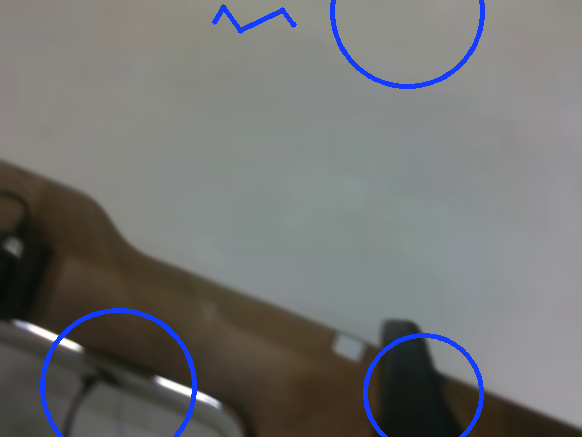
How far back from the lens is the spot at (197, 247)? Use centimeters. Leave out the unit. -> 39.8
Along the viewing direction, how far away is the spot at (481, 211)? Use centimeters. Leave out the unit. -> 40.7
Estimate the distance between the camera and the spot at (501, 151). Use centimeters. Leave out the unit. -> 41.7
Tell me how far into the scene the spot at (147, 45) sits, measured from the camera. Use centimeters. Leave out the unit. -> 42.9
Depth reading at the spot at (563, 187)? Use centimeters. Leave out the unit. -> 41.2
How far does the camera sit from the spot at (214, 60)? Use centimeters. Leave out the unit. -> 42.8
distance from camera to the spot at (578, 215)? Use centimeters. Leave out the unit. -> 40.8
